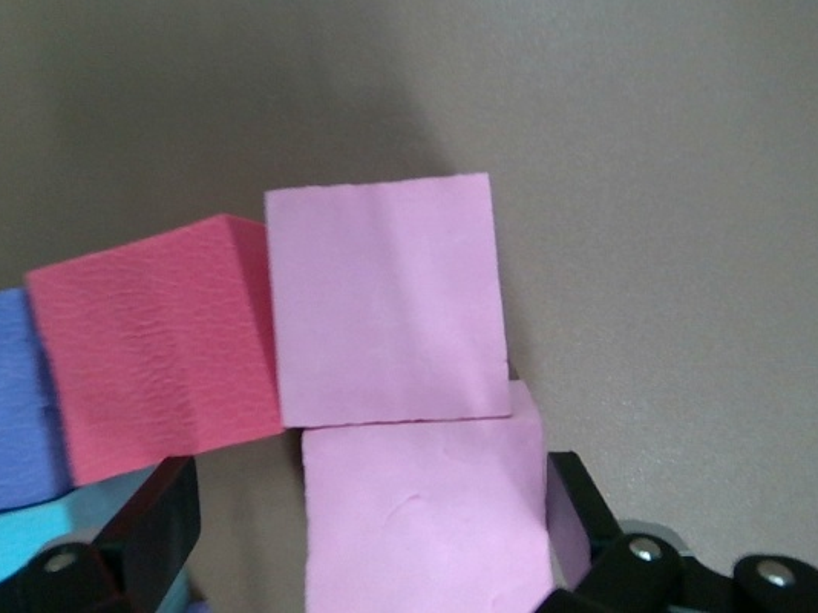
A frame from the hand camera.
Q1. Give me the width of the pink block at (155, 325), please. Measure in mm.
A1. 60 mm

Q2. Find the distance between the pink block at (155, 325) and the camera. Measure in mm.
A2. 156 mm

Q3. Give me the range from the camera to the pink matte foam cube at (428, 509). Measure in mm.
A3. 147 mm

